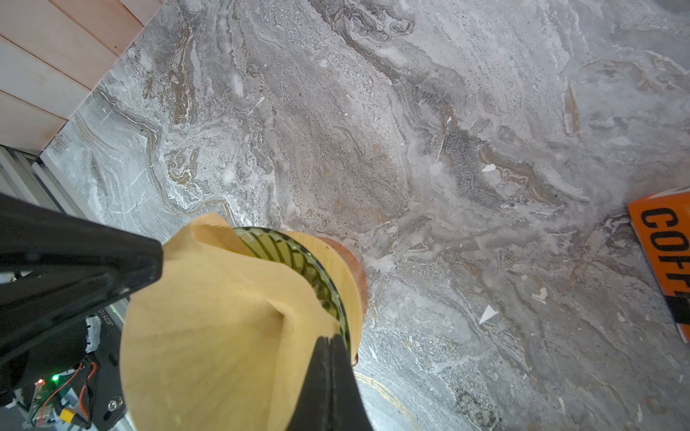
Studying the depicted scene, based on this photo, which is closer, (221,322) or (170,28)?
(221,322)

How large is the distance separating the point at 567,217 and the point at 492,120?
0.111 meters

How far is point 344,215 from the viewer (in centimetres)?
26.0

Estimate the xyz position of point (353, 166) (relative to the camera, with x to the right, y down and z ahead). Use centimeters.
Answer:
(2.8, -4.6, 26.7)

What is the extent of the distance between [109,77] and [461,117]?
0.478 m

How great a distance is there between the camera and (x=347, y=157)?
0.885 ft

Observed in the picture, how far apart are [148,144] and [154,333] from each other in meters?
0.300

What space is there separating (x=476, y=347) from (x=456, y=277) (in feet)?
0.194

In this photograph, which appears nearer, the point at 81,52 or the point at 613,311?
the point at 613,311

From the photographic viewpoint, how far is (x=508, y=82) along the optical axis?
0.254 m

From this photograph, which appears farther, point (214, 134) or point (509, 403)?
point (214, 134)

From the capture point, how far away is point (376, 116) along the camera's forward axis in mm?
272

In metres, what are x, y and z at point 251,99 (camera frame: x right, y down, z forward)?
(-0.097, -0.131, 0.304)

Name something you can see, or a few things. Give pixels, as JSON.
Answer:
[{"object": "box", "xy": [668, 242]}]

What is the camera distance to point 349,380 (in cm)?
6.9

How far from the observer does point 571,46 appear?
9.82 inches

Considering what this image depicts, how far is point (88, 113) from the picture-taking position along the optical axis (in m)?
0.346

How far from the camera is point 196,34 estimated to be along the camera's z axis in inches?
13.25
